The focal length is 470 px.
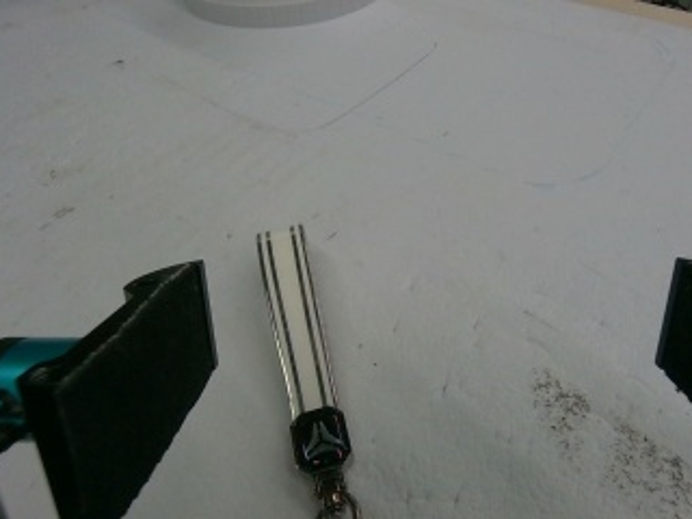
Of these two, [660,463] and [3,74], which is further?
[3,74]

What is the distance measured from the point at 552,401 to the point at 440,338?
0.134ft

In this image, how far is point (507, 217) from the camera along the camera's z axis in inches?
7.69

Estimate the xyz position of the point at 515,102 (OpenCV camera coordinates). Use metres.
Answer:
(0.093, -0.086, 0.250)

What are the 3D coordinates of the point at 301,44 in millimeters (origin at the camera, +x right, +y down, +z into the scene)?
(-29, -143, 314)

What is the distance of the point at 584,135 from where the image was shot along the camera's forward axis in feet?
0.74

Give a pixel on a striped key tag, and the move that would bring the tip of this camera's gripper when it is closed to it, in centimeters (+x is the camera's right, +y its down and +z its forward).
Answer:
(295,329), offset (-3.5, 1.7, 5.0)

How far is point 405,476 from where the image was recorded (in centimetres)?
13.3

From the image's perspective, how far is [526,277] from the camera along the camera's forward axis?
0.570ft

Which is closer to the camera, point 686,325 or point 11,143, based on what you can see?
point 686,325

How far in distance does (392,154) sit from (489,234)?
68 mm

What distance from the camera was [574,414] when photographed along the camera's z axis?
0.14 meters

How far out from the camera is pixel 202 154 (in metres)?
0.24

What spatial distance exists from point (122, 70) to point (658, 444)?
344 mm

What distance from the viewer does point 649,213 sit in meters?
0.19

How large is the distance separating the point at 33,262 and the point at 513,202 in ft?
0.67

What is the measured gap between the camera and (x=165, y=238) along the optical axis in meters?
0.21

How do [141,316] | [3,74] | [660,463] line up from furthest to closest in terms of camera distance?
[3,74]
[660,463]
[141,316]
